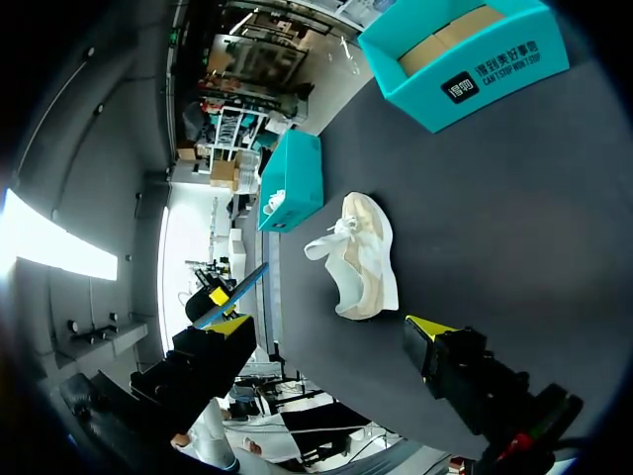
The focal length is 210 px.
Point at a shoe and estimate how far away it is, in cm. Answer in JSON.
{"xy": [357, 249], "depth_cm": 38.9}
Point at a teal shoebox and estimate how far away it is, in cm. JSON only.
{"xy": [440, 86], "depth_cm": 21.4}
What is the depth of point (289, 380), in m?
1.83
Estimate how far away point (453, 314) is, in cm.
29.1
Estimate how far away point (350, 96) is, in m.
1.93
